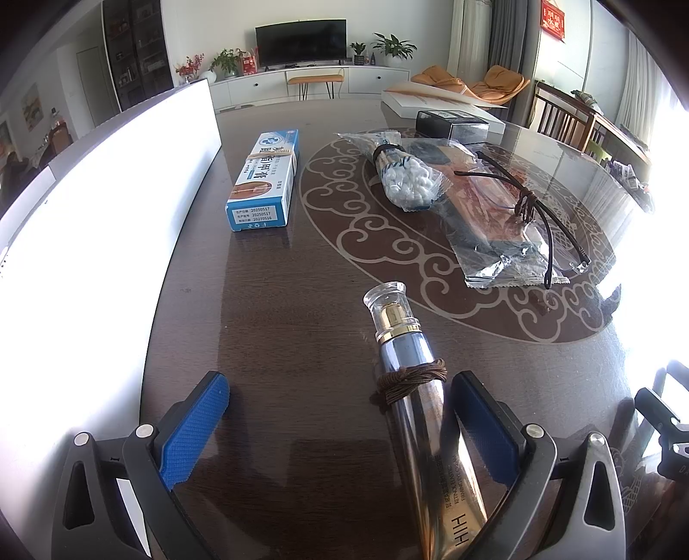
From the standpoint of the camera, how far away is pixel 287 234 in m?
0.176

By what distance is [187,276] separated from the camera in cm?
15.7

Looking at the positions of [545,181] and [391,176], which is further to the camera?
[545,181]

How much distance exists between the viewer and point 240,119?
36.7cm

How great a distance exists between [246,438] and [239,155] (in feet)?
0.950

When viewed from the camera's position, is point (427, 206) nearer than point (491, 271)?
No

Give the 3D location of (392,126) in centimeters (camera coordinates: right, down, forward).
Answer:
(7.9, -24.6, 31.4)

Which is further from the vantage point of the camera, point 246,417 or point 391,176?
point 391,176

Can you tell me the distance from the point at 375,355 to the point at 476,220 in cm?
12.4

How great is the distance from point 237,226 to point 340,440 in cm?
15.1

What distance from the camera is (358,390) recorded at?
11.6 centimetres

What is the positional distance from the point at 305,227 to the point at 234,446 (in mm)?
143

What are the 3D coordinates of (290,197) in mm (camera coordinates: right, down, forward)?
(-38, -82, 202)

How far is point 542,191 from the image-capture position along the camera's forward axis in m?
0.233

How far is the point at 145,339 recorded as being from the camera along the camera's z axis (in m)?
0.124

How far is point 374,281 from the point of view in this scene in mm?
152

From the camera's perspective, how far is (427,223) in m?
0.183

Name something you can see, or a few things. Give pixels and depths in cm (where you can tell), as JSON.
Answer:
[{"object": "flat white box", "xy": [431, 101], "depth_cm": 35.5}, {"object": "black box", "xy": [452, 121], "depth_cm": 25.8}, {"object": "tall white panel", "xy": [86, 224]}, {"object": "clear-wrapped pack", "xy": [487, 224]}, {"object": "blue ointment box", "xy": [265, 181], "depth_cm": 17.7}, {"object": "dark table", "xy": [267, 328], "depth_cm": 13.5}]
